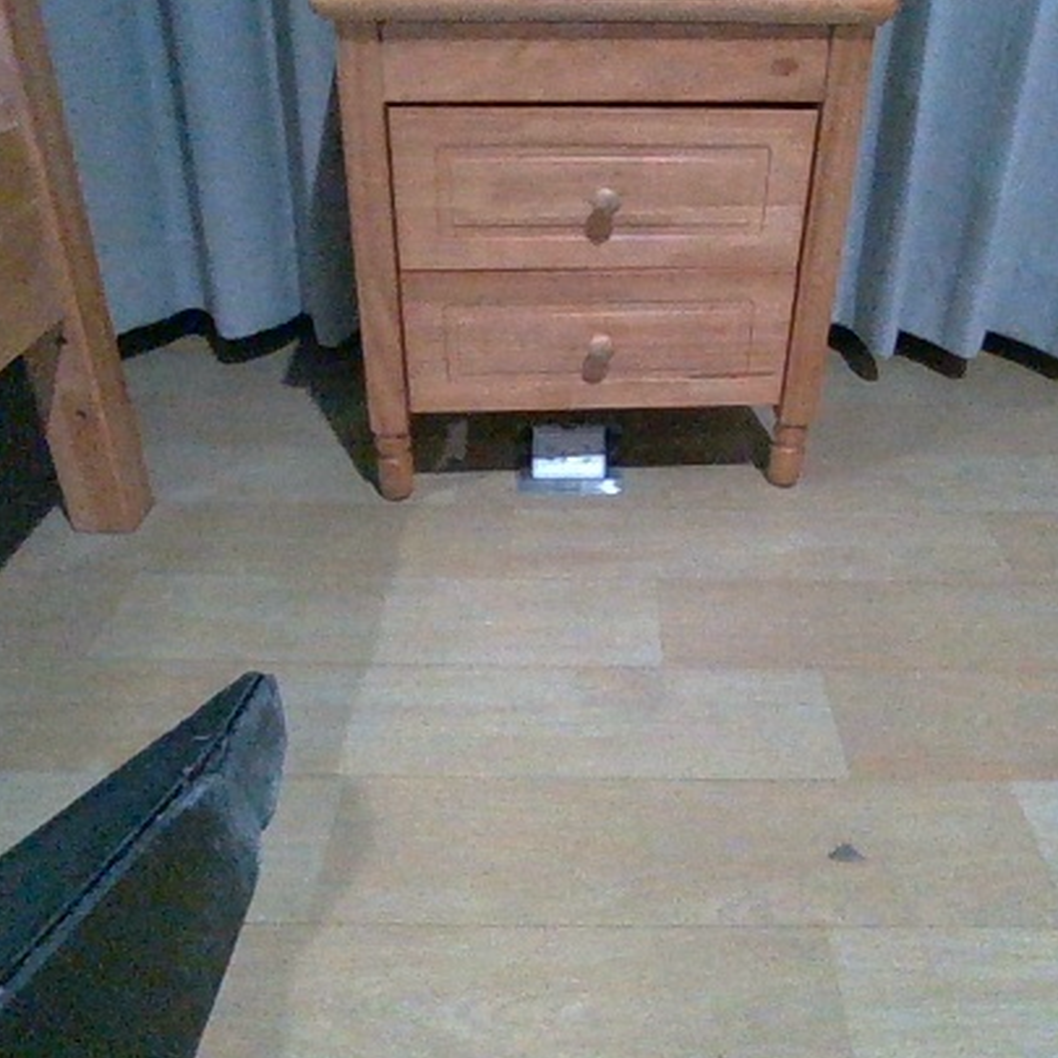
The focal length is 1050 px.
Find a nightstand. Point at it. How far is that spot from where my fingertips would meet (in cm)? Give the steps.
Where the fingertips would meet: at (691, 720), depth: about 10.2 cm
Nightstand: at (604, 160), depth: about 89.8 cm
Ahead = object depth - fingertip depth = 89.8 - 10.2 = 79.6 cm
Right of the fingertips: about -0.5 cm
Down from the fingertips: about -31.5 cm
Straight-line distance = sqrt(ahead^2 + right^2 + down^2) = sqrt(79.6^2 + (-0.5)^2 + (-31.5)^2) = 85.6 cm
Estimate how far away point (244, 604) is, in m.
0.953
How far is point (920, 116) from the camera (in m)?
1.138
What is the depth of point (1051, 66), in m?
1.125
